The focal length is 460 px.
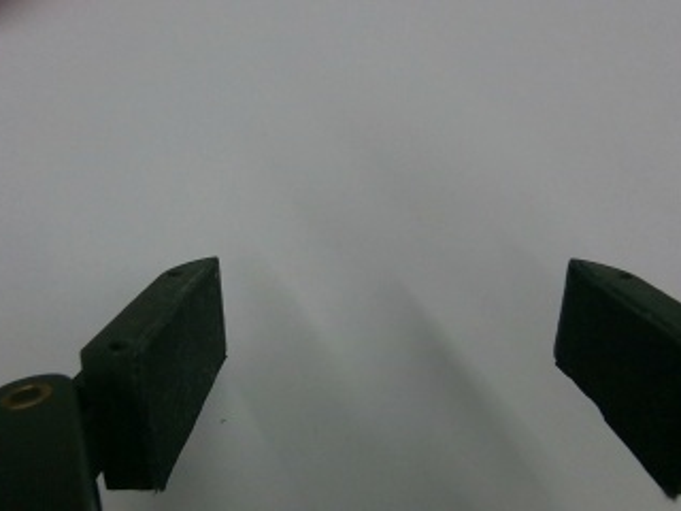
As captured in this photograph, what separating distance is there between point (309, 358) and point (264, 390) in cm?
1.3

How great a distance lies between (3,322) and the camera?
0.344ft

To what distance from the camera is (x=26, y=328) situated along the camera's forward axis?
10.5 centimetres

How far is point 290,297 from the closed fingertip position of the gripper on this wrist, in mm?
26

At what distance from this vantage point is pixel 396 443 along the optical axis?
11.2 cm

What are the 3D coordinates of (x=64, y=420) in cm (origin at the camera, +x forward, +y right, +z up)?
(5.7, -3.4, -2.0)

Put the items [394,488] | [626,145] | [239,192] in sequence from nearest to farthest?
[394,488] → [239,192] → [626,145]

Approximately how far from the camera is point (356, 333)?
122 mm

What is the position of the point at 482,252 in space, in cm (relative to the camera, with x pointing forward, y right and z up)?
(14.3, 4.4, 0.1)

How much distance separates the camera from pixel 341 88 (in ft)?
0.520

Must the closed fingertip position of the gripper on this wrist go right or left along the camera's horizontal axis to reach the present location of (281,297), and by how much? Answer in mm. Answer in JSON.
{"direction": "left", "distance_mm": 26}

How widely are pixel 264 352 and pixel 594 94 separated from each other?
17.3cm

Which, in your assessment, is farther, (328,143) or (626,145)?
(626,145)

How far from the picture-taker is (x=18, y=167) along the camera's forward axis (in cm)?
12.1

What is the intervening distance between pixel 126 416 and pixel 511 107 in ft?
0.546

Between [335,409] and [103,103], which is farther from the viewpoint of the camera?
[103,103]

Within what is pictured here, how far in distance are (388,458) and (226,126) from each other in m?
0.104

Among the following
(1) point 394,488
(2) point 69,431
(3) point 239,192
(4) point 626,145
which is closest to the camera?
(2) point 69,431

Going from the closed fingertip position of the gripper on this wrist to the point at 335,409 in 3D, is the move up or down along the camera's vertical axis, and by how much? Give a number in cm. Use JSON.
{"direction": "down", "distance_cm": 2.9}

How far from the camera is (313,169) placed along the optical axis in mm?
141

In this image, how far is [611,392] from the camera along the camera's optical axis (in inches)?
3.20

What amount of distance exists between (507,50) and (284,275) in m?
0.140

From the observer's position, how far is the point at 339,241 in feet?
0.435

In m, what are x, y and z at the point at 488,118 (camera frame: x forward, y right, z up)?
(0.170, 0.055, 0.051)

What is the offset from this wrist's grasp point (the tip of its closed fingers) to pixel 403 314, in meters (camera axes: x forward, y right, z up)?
(0.016, 0.006, -0.008)

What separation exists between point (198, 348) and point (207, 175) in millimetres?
65

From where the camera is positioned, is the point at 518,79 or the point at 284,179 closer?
the point at 284,179
